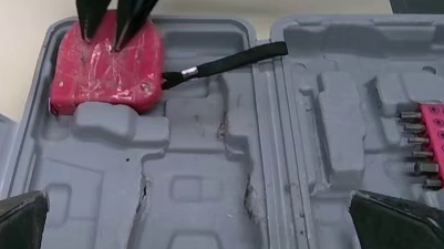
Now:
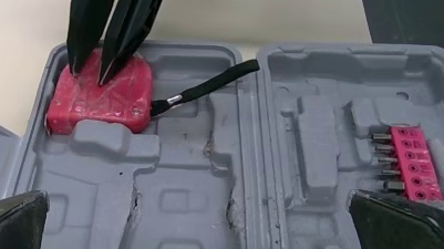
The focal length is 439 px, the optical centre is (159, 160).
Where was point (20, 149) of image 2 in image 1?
[17, 137]
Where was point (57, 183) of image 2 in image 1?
[58, 171]
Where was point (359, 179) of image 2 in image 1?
[386, 162]
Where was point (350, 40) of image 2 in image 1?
[370, 12]
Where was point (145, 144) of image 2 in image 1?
[153, 127]
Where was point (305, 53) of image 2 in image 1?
[323, 26]
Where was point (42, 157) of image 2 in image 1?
[42, 144]
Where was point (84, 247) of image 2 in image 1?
[90, 241]
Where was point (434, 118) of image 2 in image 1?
out of view
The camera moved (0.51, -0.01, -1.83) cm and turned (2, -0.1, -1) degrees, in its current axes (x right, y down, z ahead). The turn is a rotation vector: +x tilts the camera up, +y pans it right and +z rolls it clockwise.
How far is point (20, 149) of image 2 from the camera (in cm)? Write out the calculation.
Match in image 1: (17, 137)
Lens distortion: small
Corrected for the turn = (17, 137) rotated by (-2, 0.1, 1) degrees = (18, 150)
Disparity in x = 18 - 20 = -2 px, too small to triangulate
Depth by eye ≈ 22.5 cm
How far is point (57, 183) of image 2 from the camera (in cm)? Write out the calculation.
Match in image 1: (58, 171)
Lens distortion: small
Corrected for the turn = (58, 171) rotated by (-2, 0.1, 1) degrees = (58, 185)
Disparity in y = 185 - 183 = 2 px, too small to triangulate
Depth by eye ≈ 22.8 cm
